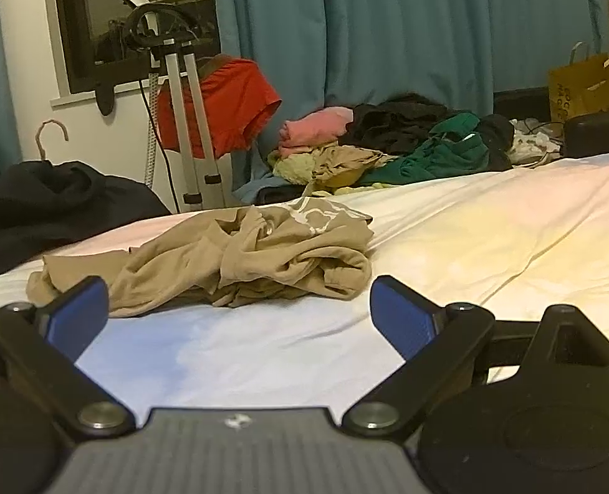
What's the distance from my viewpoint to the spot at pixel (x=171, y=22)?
114.0 centimeters

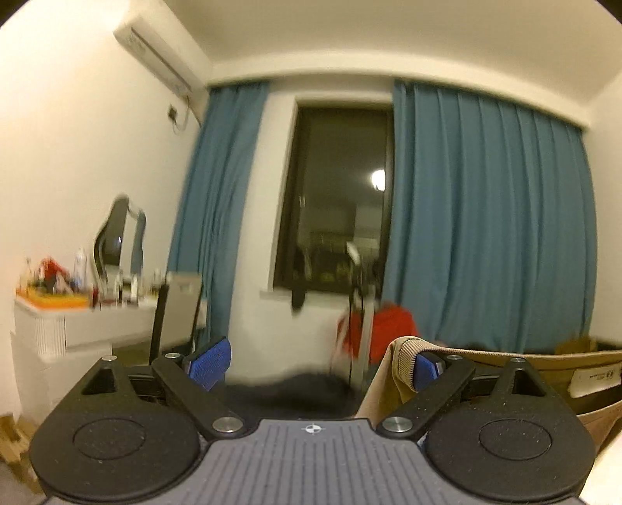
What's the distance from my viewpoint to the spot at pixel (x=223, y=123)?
188.4 centimeters

